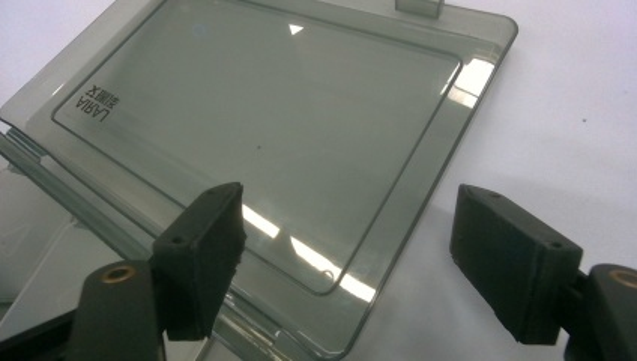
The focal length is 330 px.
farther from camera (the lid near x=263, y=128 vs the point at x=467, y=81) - The lid near x=263, y=128.
